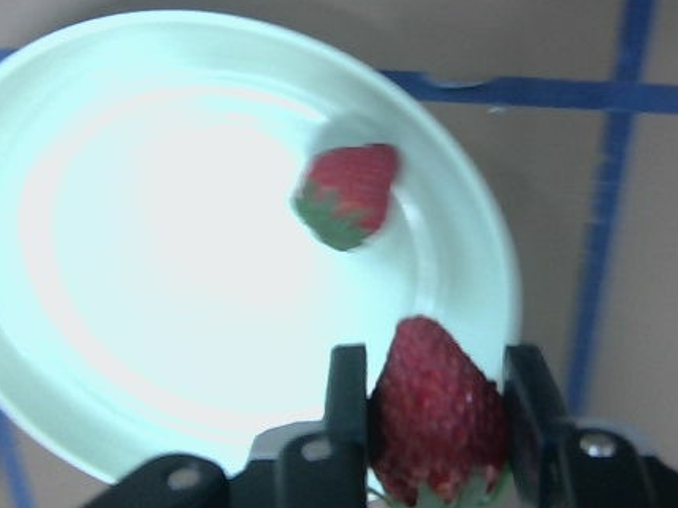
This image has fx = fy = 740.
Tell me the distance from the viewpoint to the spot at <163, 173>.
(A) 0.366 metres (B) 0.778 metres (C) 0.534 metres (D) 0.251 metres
D
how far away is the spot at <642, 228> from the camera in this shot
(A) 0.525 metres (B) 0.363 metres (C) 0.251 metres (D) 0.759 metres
C
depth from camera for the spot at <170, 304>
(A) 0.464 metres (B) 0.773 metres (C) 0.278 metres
C
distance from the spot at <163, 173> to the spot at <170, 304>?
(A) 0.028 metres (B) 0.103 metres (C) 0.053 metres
C
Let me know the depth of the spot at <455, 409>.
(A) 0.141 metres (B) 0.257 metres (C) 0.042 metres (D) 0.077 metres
A
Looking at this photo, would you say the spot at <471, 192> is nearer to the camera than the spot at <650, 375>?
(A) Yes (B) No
A
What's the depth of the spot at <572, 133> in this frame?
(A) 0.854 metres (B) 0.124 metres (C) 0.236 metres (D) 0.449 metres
C
